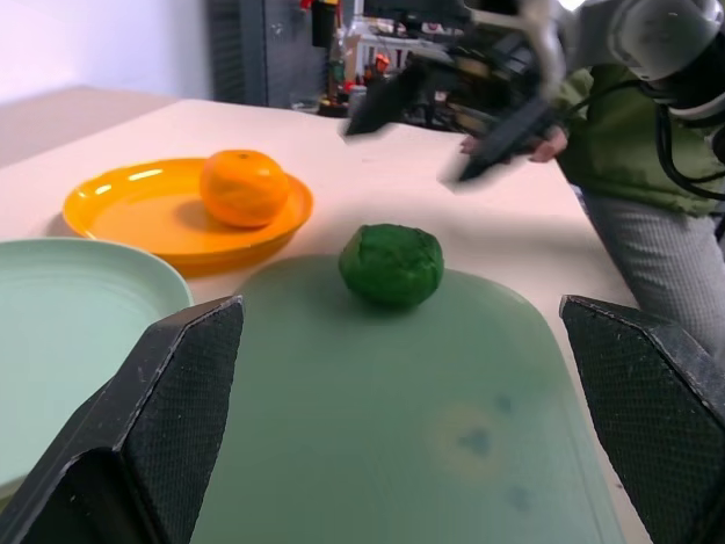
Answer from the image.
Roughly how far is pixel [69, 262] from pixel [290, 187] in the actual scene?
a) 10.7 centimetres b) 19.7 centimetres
b) 19.7 centimetres
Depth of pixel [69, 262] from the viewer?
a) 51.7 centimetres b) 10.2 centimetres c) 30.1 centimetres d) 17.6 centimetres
c) 30.1 centimetres
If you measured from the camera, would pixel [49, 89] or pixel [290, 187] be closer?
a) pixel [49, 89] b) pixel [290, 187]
b) pixel [290, 187]
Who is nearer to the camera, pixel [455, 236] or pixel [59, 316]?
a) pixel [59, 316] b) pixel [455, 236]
a) pixel [59, 316]
